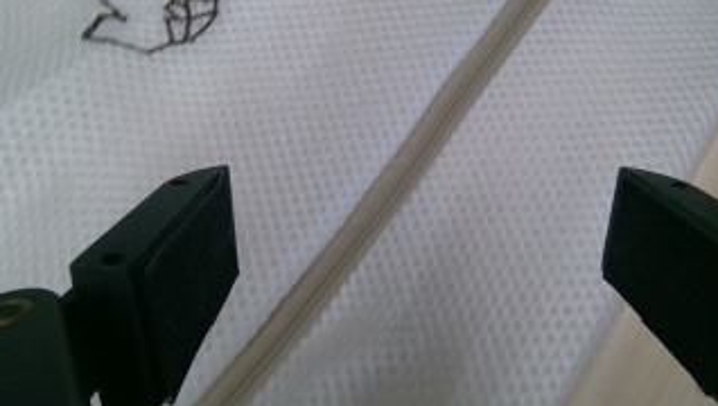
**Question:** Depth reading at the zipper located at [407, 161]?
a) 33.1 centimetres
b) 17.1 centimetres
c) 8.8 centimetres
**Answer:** b)

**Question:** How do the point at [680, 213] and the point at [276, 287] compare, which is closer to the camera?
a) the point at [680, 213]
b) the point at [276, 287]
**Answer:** a)

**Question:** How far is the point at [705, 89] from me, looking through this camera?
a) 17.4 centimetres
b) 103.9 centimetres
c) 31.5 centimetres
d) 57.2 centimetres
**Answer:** a)

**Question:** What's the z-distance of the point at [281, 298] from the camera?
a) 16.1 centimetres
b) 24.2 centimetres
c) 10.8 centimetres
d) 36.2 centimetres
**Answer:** a)

